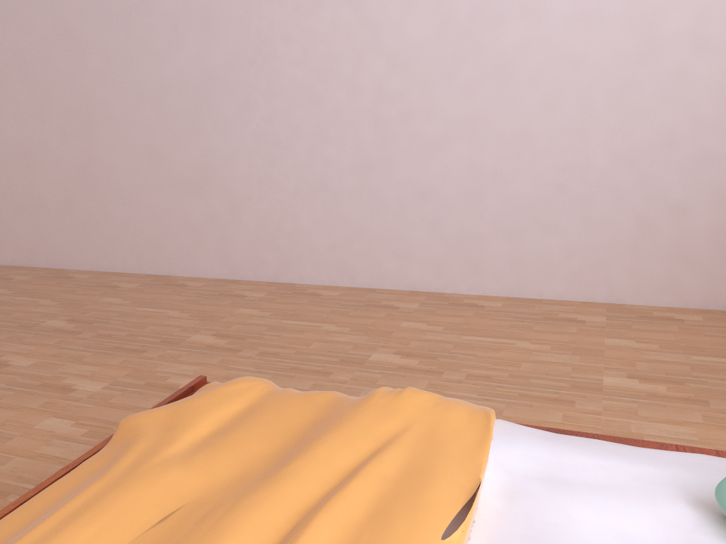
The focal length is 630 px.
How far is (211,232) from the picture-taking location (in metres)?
3.51

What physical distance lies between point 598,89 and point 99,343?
2337mm

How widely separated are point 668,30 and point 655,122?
36cm

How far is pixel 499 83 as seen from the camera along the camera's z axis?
2.76 meters

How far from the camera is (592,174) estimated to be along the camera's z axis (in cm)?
271

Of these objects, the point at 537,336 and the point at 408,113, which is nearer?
the point at 537,336

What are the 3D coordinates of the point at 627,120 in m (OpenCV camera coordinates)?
(1.10, -0.63, 2.61)

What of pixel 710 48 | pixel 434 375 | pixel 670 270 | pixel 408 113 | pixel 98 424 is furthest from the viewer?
pixel 408 113

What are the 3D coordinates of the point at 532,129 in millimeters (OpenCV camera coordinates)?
(742, -624, 2759)

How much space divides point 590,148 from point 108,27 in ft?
8.51

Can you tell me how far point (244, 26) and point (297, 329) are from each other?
1564mm

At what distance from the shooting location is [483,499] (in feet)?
3.29

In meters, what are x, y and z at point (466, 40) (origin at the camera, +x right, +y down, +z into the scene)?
(0.46, -1.02, 2.76)

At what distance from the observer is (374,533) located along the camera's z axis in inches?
33.9

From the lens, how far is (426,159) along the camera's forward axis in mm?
2961

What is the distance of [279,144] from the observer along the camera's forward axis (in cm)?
322

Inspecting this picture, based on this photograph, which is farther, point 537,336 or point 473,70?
point 473,70

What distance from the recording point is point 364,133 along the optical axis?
3.04 m

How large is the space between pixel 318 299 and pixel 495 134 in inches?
44.8

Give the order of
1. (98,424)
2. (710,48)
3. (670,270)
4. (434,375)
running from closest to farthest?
(98,424), (434,375), (710,48), (670,270)

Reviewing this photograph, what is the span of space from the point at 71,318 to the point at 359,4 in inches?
78.5

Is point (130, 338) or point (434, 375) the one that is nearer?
point (434, 375)

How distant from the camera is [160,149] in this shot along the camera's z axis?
349cm
